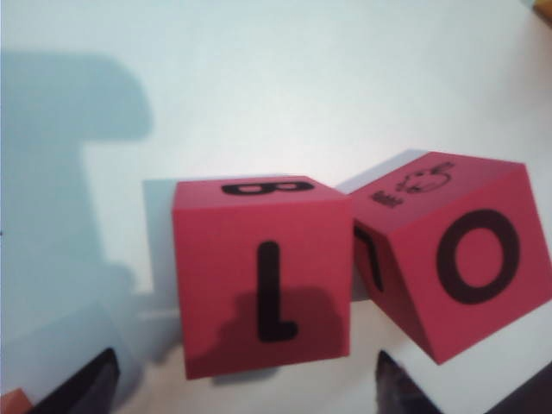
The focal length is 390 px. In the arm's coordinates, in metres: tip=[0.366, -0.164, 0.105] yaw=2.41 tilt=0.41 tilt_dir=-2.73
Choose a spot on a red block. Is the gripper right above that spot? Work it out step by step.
Red block: at (263, 245)
Where the gripper would land: (239, 326)
Offset right in the picture ~ 0.007 m
Offset up in the picture ~ 0.025 m
Picture right, in the arm's axes = (cos(yaw), sin(yaw)) = (cos(2.41), sin(2.41)) = (-0.744, 0.668)
Picture up, in the arm's axes = (-sin(yaw), cos(yaw)) = (-0.668, -0.744)
Move = offset right * picture right + offset up * picture up = 0.007 * (-0.744, 0.668) + 0.025 * (-0.668, -0.744) = (-0.022, -0.014) m
New position = tip + move = (0.366, -0.164) + (-0.022, -0.014) = (0.344, -0.178) m
Length of the move = sqrt((-0.022)**2 + (-0.014)**2) = 0.026 m
Lined up (within 0.02 m)? 0.026 >= 0.02, so no
